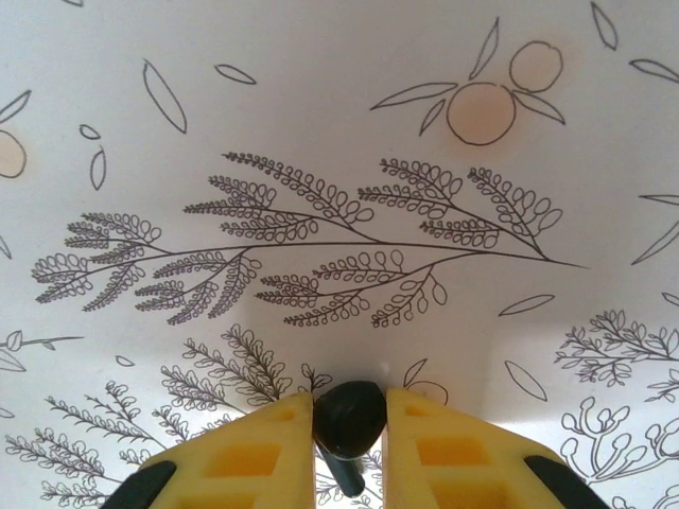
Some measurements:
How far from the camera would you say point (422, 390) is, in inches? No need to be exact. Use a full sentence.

Point (422, 390) is at a depth of 4 inches.

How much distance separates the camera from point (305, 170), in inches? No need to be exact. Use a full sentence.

The camera sees point (305, 170) at a depth of 3 inches.

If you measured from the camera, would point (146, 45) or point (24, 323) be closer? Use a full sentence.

Between point (146, 45) and point (24, 323), the one more in the foreground is point (146, 45).

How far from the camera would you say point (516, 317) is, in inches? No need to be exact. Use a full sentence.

Measured from the camera, point (516, 317) is 3 inches away.

